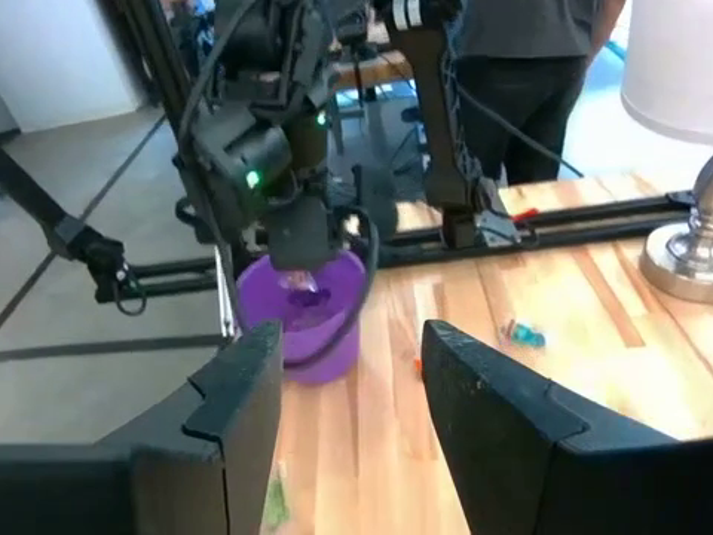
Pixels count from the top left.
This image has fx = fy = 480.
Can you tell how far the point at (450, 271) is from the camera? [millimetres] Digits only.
762

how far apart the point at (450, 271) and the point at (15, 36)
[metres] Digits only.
5.433

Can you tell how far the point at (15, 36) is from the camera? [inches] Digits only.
171.2

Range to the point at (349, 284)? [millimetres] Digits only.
637

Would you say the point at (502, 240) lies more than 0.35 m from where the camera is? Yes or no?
Yes.

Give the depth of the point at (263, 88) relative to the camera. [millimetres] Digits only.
319

